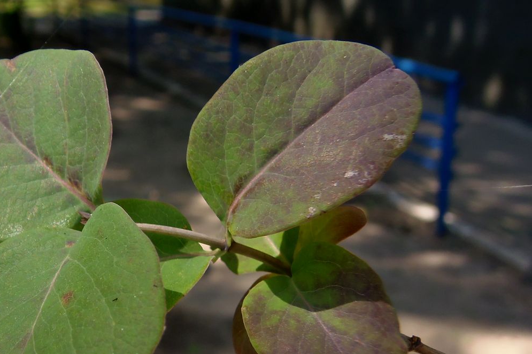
What's the distance from my viewpoint to the purple-tinged leaf near column 299, row 133, in mm? Answer in JSON. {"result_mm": 199}
Report the depth value at the plant branch near column 211, row 243. Use mm. Answer in JSON. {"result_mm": 204}
Measure the straight-line distance from the purple-tinged leaf near column 299, row 133 to the green leaf near column 41, row 339. Use mm. Answer in JSON. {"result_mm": 67}
The purple-tinged leaf near column 299, row 133 — how wide is it in reality, in mm? Answer in JSON. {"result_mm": 34}
Estimate how far from the lens the green leaf near column 41, row 339 is. Use mm. Answer in JSON. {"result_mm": 179}
